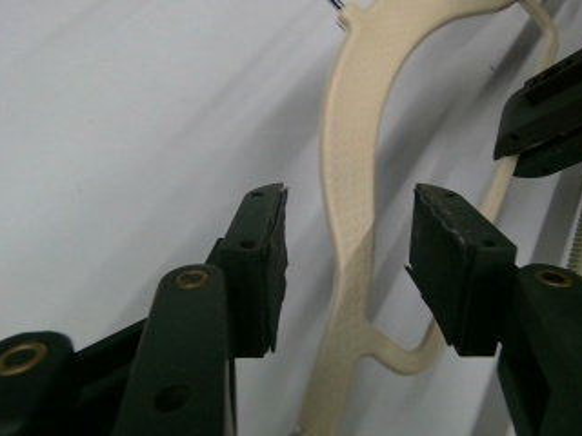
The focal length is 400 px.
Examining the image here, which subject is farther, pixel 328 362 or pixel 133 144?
pixel 133 144

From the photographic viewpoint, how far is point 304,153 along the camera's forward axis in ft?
0.530

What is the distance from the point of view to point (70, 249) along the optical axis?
0.141 meters

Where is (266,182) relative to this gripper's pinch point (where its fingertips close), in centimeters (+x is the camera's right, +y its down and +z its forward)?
(-2.9, -1.6, 4.6)

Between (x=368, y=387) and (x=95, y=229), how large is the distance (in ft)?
0.362

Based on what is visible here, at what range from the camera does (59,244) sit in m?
0.141

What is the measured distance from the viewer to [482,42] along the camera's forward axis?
19.2 cm

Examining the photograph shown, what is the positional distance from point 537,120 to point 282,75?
103 millimetres

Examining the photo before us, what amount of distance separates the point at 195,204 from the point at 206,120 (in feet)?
0.117

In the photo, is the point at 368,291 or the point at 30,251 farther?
the point at 30,251

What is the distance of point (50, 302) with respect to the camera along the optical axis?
5.33 inches

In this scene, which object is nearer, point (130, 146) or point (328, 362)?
point (328, 362)

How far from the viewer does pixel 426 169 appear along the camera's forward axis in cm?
16.5

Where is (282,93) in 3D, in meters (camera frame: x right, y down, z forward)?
(-0.003, -0.053, 0.170)

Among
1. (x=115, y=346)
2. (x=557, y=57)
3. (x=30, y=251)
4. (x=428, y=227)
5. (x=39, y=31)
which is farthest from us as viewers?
(x=557, y=57)

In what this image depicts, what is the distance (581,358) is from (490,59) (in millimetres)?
180

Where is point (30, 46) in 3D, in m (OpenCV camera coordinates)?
(-0.103, -0.068, 0.164)

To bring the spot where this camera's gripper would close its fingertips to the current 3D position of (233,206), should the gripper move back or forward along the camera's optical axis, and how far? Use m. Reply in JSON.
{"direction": "forward", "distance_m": 0.041}

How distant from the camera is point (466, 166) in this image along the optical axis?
0.552 ft

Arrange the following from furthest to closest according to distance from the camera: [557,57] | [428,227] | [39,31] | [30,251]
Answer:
[557,57]
[39,31]
[30,251]
[428,227]

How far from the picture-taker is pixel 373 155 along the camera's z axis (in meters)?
0.104

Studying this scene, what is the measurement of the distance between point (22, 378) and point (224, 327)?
0.088ft

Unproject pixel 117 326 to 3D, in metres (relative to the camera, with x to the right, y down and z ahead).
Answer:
(-0.057, 0.036, 0.135)

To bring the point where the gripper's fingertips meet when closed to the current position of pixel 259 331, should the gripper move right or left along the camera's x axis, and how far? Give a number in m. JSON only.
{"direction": "left", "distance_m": 0.026}

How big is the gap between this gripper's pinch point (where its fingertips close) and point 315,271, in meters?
0.042

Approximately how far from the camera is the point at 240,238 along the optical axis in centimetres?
8.2

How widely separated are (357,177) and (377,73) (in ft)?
0.105
